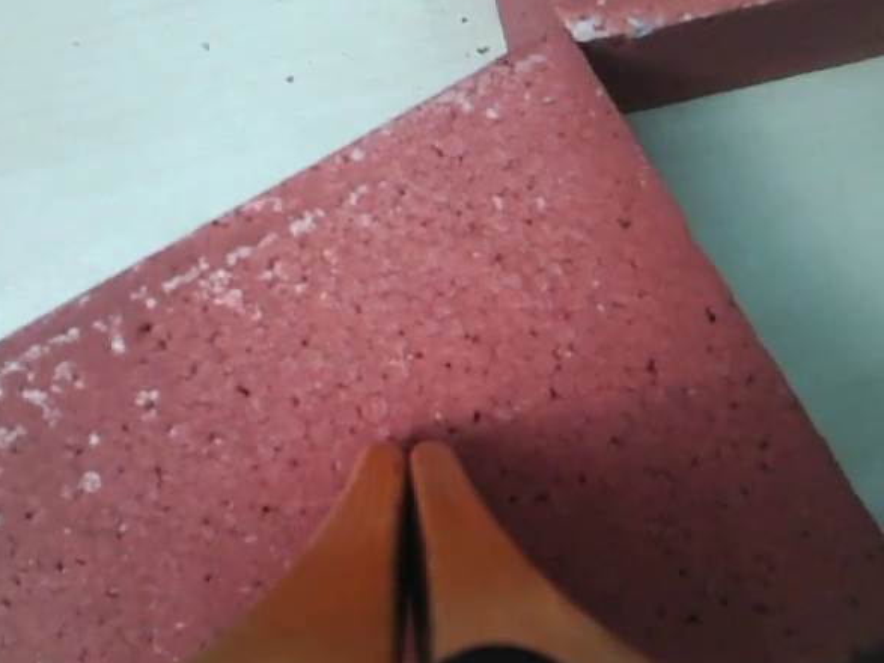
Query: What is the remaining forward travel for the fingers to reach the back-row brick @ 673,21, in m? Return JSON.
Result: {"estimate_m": 0.045}
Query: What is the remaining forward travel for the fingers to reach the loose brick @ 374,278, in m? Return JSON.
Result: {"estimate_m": 0.019}
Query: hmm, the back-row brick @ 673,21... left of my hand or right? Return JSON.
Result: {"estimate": "right"}
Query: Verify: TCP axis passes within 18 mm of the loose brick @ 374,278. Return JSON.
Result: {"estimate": false}
